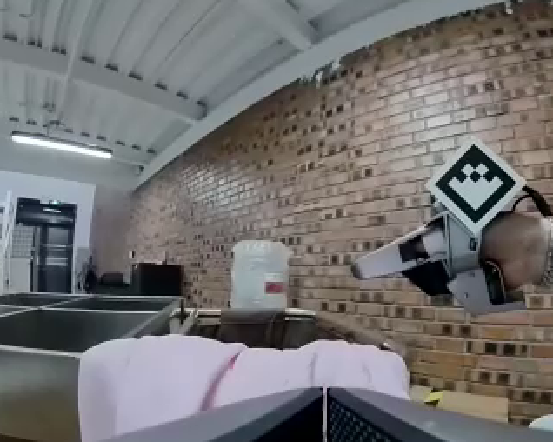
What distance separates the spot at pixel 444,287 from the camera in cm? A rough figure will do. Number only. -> 24
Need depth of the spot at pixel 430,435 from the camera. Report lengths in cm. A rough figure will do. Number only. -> 5
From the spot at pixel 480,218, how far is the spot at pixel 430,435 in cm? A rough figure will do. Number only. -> 22
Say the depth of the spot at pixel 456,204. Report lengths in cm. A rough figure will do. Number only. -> 22
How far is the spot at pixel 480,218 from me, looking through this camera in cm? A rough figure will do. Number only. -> 20
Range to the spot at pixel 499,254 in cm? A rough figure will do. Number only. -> 20
